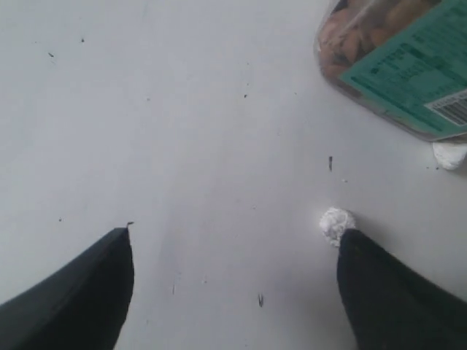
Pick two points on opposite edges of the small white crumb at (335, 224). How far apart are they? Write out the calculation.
Physical size ≈ 1.7 cm
Edge pixels: (324, 237), (348, 211)
Apparent size = √((348 − 324)² + (237 − 211)²) = 35 px
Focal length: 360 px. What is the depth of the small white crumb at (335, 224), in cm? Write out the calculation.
Depth = focal length × physical size ÷ apparent size = 360 × 1.7 ÷ 35 = 17.5 cm
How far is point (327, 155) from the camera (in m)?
0.19
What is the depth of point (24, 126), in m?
0.16
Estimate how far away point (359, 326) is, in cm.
10.3
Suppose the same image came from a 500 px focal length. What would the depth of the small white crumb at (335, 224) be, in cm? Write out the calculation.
Depth = focal length × physical size ÷ apparent size = 500 × 1.7 ÷ 35 = 24.3 cm
